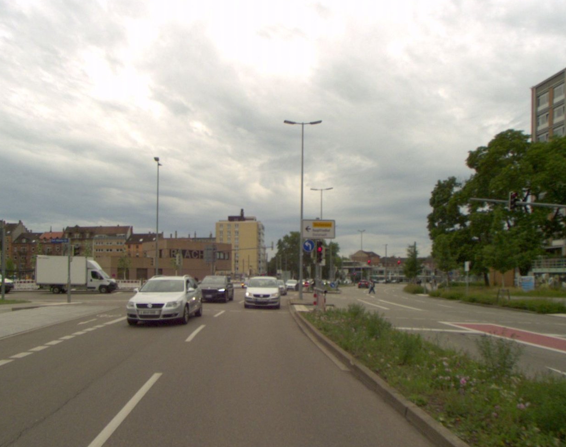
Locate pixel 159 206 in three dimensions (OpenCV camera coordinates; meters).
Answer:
(-11.96, -1.57, 39.29)

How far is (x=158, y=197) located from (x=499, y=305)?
29191 millimetres

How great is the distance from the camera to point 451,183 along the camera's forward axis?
211ft

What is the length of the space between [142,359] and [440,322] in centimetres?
1295

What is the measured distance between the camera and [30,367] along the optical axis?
7.13 metres

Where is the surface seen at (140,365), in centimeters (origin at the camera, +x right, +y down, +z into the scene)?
(-265, 261, 721)

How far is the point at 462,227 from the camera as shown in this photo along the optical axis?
5680 cm

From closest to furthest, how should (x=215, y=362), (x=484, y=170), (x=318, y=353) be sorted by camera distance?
(x=215, y=362) < (x=318, y=353) < (x=484, y=170)

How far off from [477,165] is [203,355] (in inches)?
2253

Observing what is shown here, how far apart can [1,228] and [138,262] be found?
36.8 m

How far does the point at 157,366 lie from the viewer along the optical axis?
710 cm

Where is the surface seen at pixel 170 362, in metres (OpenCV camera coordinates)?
(-2.15, 2.62, 7.45)

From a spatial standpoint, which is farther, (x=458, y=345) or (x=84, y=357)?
(x=458, y=345)

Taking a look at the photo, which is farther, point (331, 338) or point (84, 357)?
point (331, 338)

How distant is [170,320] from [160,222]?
1154 inches

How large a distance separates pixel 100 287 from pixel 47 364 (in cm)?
2976

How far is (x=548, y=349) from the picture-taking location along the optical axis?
441 inches

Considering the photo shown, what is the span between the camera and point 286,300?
1108 inches

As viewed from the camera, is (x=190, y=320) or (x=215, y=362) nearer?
(x=215, y=362)

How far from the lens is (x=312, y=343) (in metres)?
9.87

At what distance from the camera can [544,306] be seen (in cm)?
2432

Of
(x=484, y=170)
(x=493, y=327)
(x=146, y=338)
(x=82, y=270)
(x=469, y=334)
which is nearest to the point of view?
(x=146, y=338)

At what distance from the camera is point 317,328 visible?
11968mm
